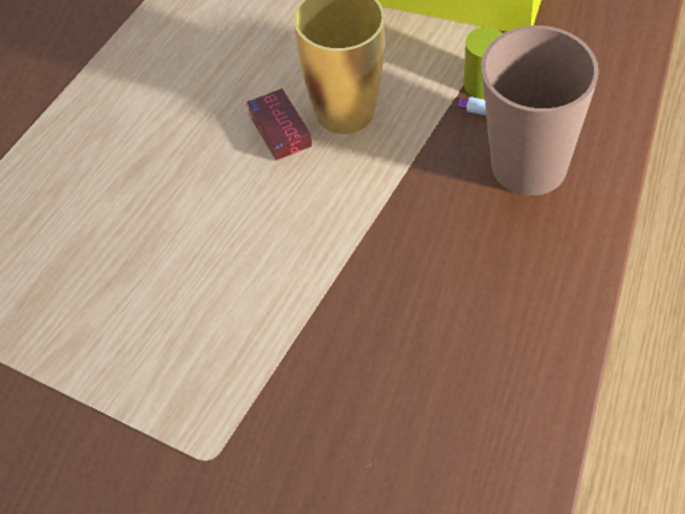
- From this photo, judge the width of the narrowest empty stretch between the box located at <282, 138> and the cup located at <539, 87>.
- 132 millimeters.
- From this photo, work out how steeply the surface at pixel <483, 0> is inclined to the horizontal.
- 90 deg.
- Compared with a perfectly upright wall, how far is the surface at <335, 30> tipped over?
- 4 deg.
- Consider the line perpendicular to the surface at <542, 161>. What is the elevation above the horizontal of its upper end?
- 7 deg.
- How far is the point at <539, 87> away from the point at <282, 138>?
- 191 millimeters.
